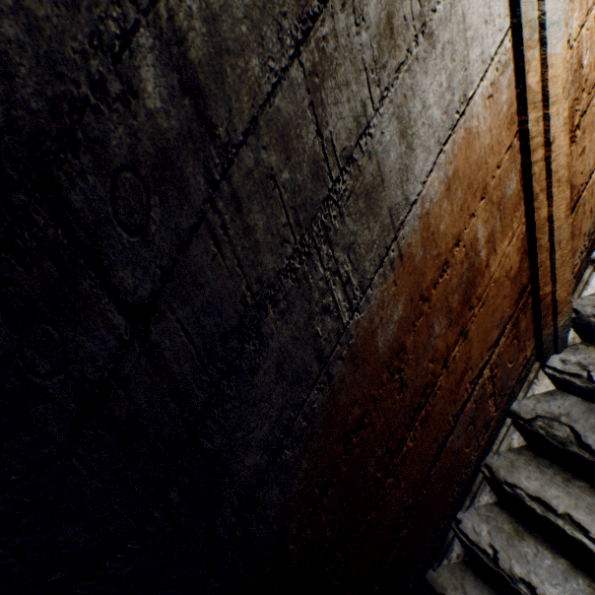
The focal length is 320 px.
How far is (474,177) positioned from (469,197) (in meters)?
0.07

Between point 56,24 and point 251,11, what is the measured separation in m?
0.38

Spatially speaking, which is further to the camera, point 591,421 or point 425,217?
point 591,421

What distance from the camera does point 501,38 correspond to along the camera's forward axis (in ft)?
3.46

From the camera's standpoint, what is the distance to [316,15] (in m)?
0.76

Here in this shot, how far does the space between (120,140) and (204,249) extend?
27cm

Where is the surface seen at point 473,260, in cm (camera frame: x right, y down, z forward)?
(69, -14, 122)

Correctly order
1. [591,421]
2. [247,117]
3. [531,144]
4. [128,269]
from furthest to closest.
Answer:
[591,421], [531,144], [247,117], [128,269]

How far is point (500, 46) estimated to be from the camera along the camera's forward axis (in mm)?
1059

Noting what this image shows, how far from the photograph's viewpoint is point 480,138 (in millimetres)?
1103

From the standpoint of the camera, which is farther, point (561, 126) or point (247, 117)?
point (561, 126)

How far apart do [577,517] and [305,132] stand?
5.67 ft

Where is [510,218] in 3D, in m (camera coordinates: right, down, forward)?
(0.87, -0.32, 1.26)

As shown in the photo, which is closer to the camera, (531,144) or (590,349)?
(531,144)

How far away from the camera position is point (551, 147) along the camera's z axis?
46.8 inches

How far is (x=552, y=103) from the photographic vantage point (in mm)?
1141

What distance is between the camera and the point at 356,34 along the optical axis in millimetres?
824

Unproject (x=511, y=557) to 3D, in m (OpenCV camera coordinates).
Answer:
(0.91, 1.10, 1.32)

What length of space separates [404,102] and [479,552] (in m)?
1.85

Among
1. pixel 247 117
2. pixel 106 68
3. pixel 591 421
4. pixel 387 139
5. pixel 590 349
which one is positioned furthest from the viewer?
pixel 590 349

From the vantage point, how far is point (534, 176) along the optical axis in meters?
1.22

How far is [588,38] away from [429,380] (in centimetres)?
153

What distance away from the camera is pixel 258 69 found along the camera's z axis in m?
0.72
